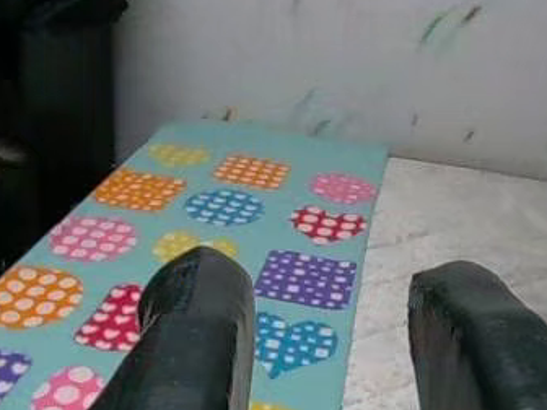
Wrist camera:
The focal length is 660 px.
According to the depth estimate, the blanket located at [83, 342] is 0.762 m from the camera.
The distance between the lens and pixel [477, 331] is 0.076 m.
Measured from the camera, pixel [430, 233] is 1.100 m away.
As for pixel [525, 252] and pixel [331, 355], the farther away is pixel [525, 252].
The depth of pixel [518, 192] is 1.302 m.
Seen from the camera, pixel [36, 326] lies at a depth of 0.783 m.
